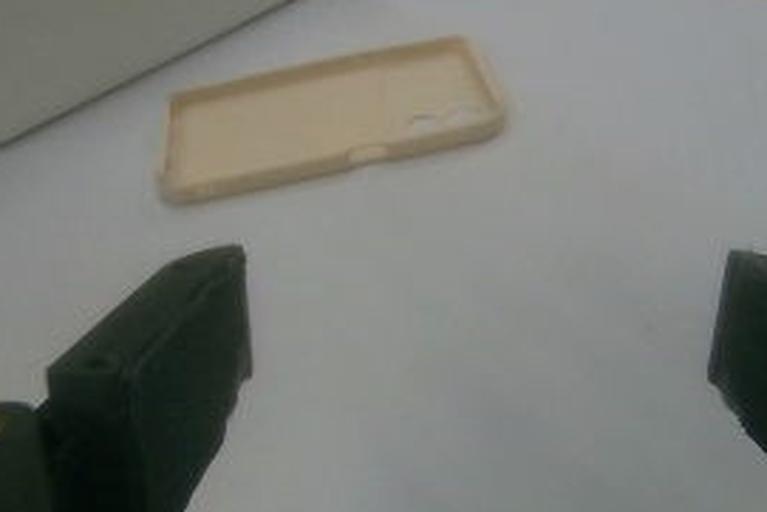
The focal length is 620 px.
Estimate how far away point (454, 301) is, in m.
0.24
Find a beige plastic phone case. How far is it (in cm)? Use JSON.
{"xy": [397, 103], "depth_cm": 31.8}
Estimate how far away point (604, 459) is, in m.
0.19
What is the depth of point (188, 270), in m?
0.09
